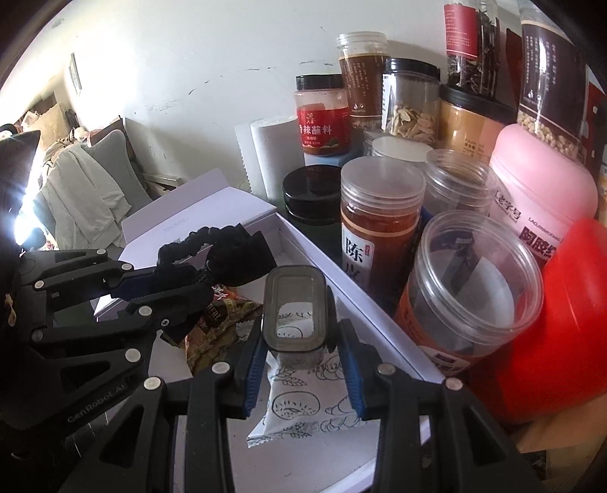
Question: Along the viewing direction, how far away is the white printed snack packet? Answer in a sentence. (Use "missing" if it's out of view.)
Answer: The depth of the white printed snack packet is 4.8 inches.

